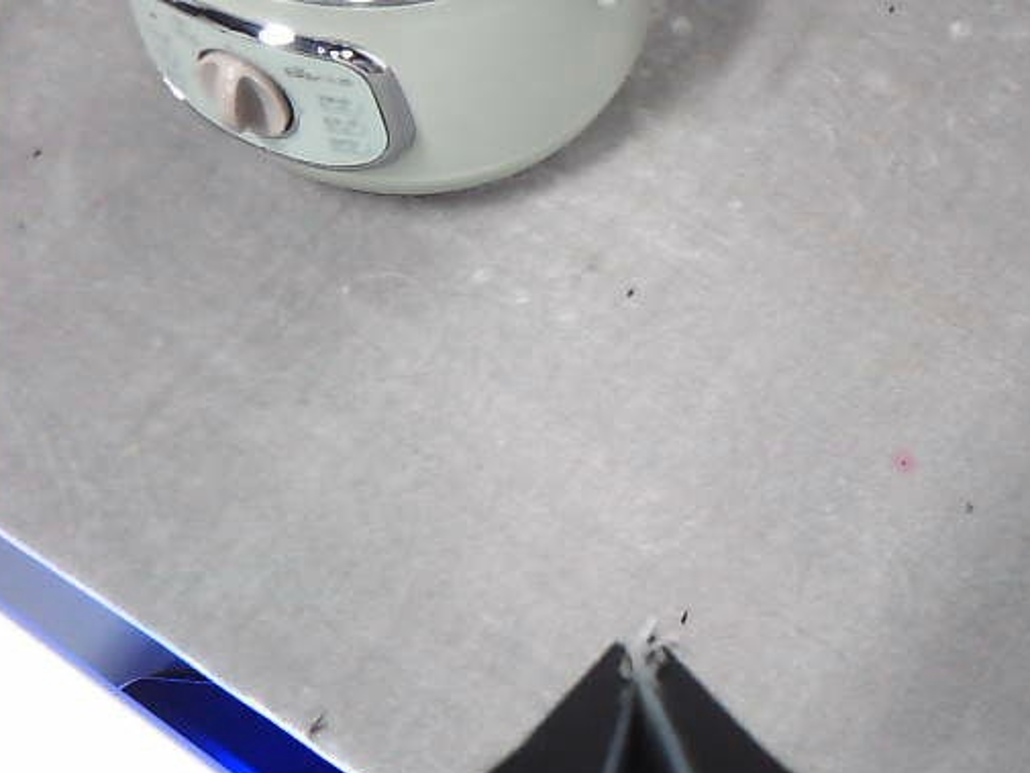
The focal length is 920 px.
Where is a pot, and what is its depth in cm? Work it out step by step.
Location: (510, 84)
Opposite edges: (178, 97), (612, 97)
Size in the image = 612 − 178 = 434 px
Real size ≈ 19.5 cm
Distance = focal length × real size / size in the image = 920 × 19.5 / 434 = 41.3 cm
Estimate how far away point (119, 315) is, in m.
0.431
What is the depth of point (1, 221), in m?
0.440
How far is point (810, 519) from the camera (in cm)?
43.1
